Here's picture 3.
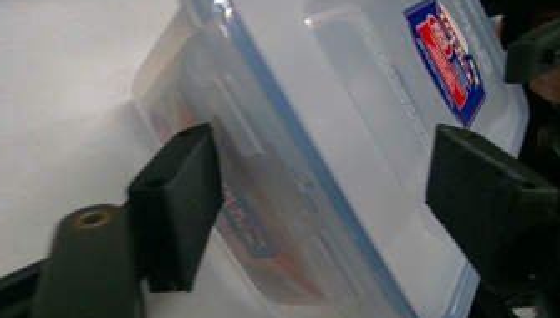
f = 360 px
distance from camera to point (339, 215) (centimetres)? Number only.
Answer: 8.4
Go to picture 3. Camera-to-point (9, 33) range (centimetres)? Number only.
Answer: 12.7
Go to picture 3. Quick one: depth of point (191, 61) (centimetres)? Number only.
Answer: 9.1
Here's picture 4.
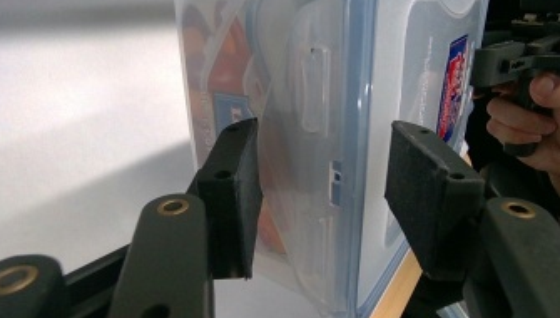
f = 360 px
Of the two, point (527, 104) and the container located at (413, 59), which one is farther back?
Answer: point (527, 104)
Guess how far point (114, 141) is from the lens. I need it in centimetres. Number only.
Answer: 17.7
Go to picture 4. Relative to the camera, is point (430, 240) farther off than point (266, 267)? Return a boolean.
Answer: False
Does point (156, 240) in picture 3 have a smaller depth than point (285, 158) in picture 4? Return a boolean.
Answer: True
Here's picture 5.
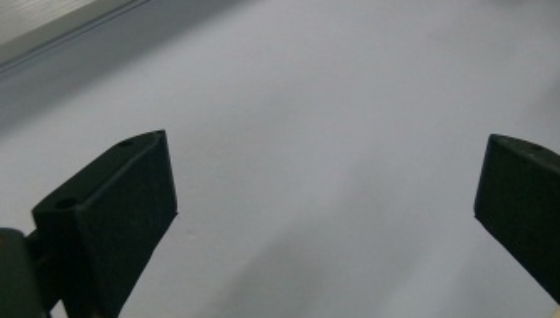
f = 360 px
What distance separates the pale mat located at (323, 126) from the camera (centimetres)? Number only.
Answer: 18.3
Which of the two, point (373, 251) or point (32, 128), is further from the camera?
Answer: point (32, 128)
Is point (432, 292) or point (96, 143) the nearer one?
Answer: point (432, 292)
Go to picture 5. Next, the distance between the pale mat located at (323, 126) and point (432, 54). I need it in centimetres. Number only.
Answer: 8.6
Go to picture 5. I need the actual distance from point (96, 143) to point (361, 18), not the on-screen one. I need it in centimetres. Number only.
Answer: 16.8
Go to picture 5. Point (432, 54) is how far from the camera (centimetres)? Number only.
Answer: 20.9
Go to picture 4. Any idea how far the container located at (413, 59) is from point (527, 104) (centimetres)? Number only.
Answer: 17.4
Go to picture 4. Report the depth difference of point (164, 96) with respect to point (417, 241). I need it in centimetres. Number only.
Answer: 11.7
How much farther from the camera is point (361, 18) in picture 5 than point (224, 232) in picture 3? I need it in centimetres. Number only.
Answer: 9.2
